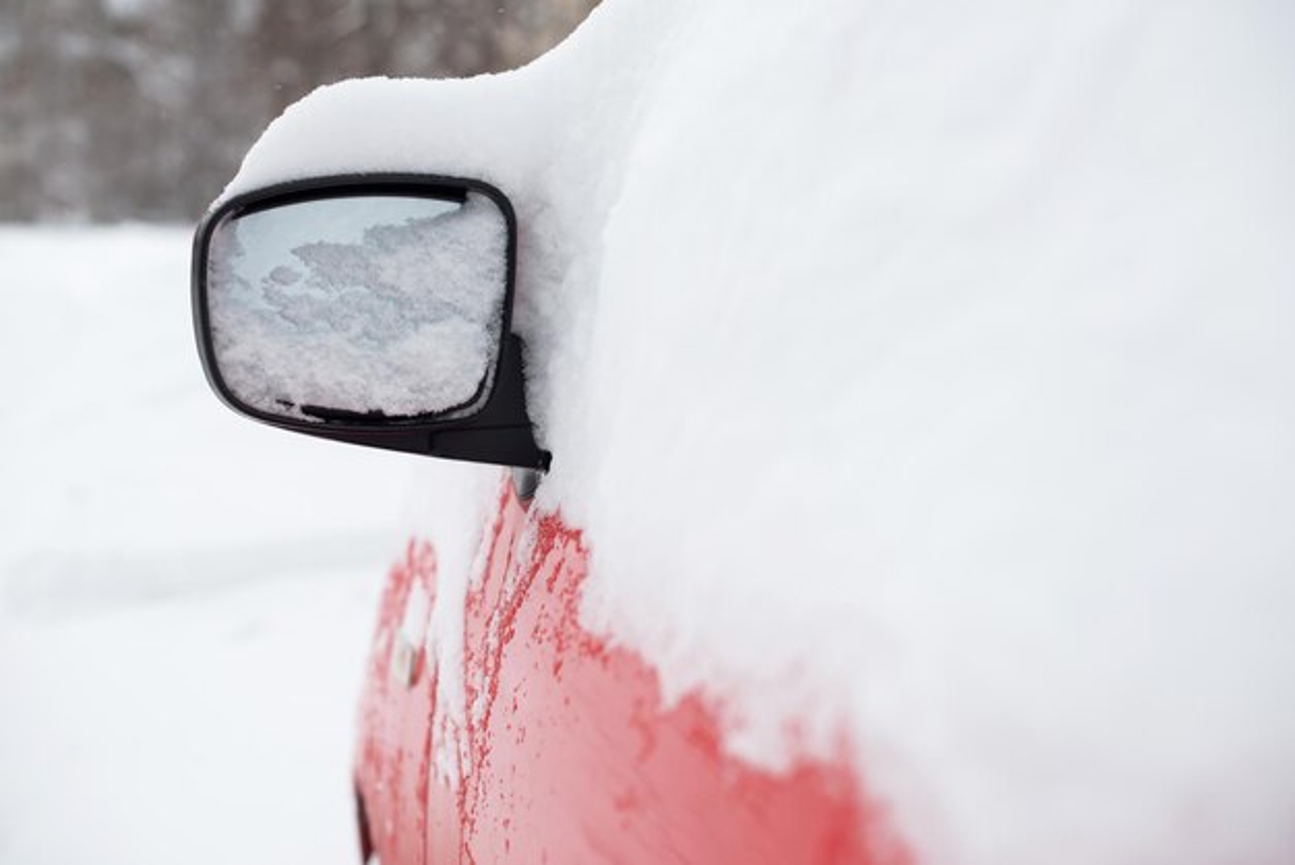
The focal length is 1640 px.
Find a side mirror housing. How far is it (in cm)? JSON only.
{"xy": [367, 313], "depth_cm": 93.1}
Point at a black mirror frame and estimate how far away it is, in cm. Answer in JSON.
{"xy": [408, 435], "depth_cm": 93.0}
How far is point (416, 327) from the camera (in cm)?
92.7
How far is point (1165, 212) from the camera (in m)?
0.67
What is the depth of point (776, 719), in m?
0.69
